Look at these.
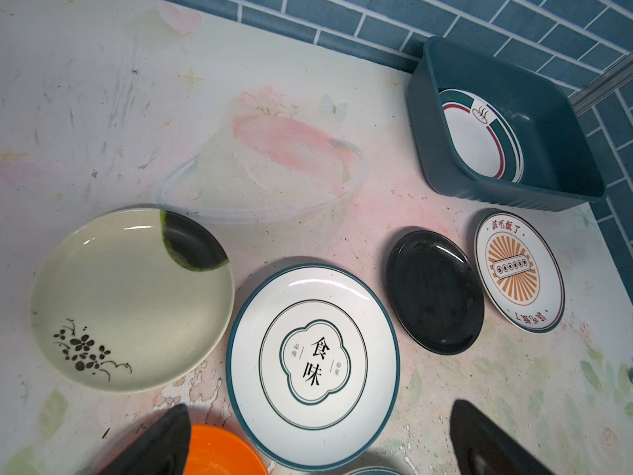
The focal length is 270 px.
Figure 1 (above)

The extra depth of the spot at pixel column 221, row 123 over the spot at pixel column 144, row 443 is 27 cm.
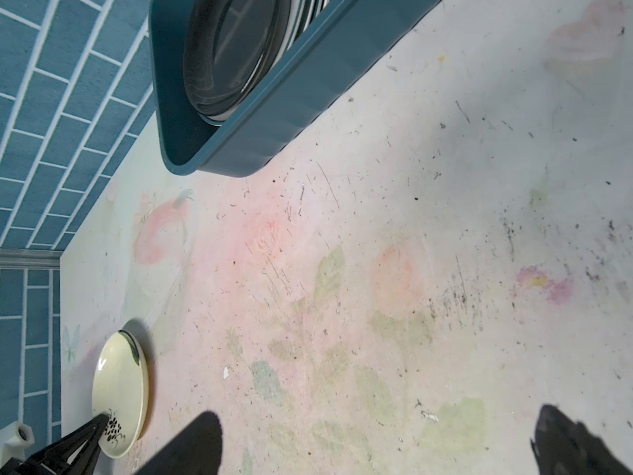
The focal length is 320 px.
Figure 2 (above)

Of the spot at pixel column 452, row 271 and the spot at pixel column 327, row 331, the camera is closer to the spot at pixel column 452, row 271.
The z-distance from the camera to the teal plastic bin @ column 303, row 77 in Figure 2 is 23 cm.
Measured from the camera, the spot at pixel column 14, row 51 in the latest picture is 48 cm away.
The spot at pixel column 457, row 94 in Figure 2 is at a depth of 20 cm.
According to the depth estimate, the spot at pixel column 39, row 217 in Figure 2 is 76 cm from the camera.
